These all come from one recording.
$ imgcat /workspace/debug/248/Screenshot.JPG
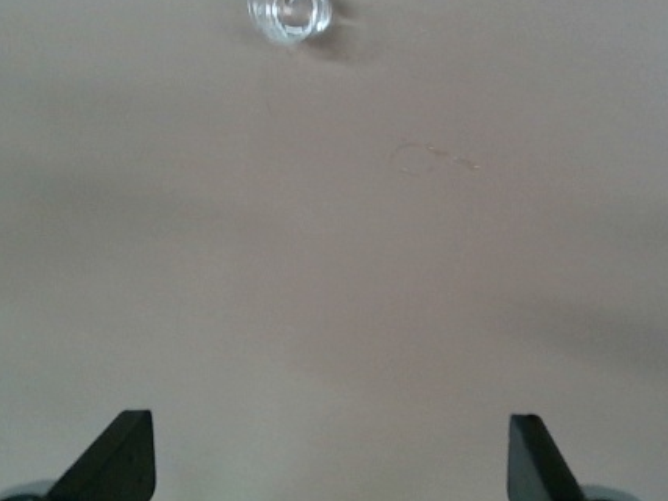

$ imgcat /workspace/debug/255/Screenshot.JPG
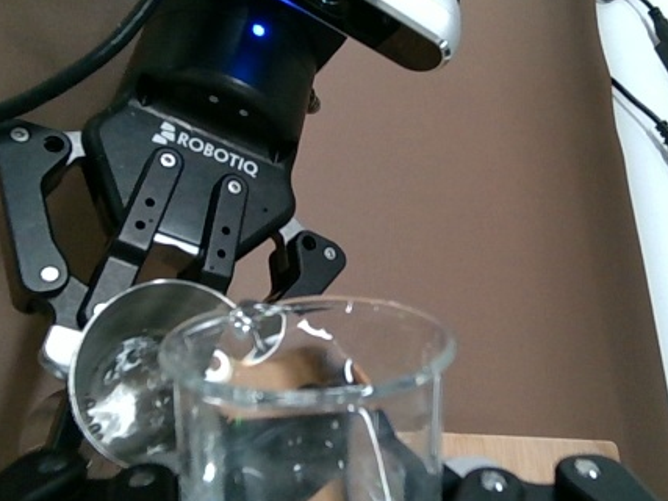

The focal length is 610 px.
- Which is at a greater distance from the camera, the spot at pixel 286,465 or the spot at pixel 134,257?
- The spot at pixel 134,257
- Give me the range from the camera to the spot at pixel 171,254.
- 216 mm
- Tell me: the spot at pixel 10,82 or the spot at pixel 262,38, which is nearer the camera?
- The spot at pixel 262,38
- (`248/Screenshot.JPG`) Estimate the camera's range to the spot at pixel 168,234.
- 551 mm
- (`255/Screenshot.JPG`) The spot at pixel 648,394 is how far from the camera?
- 451 mm
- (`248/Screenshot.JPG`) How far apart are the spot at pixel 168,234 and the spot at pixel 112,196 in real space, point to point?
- 61 mm
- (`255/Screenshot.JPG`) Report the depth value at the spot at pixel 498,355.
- 404 mm
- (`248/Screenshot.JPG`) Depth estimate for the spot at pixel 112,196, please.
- 551 mm
